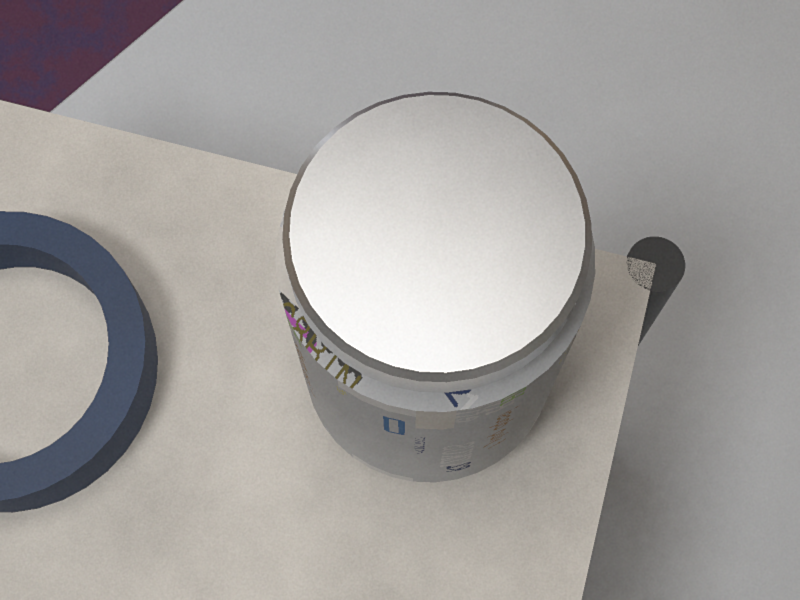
Taking depth into account, what's the distance between point (391, 438) and the jar at (434, 280)? Answer in a sentence.
My estimate is 6.9 cm.

distance from camera to point (391, 438)? Tell me briefly.
Looks like 37.6 cm.

Is point (291, 371) more remote from the camera than the jar at (434, 280)? Reply YES or NO.
YES

camera to point (214, 369) distance pls
Answer in a sentence.
I'd estimate 45.6 cm.

